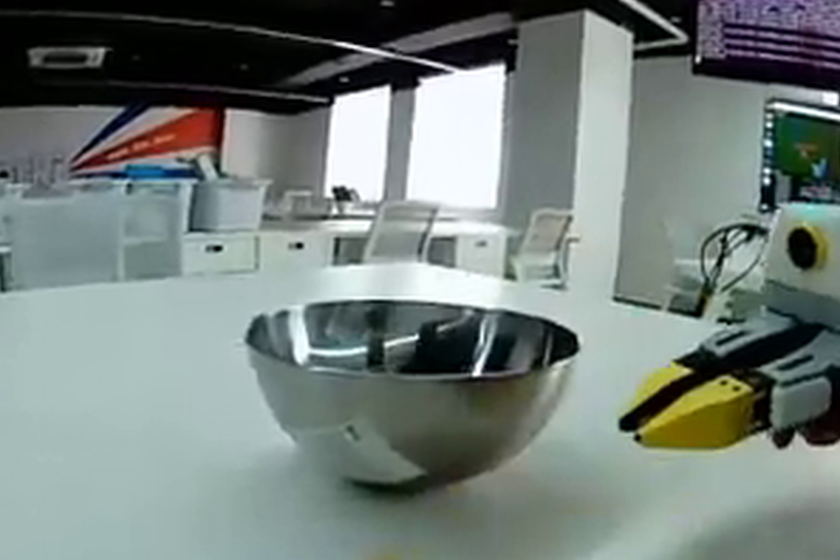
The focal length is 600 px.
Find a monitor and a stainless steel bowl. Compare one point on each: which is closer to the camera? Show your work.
Monitor: at (818, 4), depth ≈ 86.0 cm
Stainless steel bowl: at (405, 394), depth ≈ 26.2 cm
Compare the depths: 26.2 < 86.0
Answer: stainless steel bowl
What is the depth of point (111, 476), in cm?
29.9
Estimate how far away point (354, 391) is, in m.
0.260
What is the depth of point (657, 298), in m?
5.141
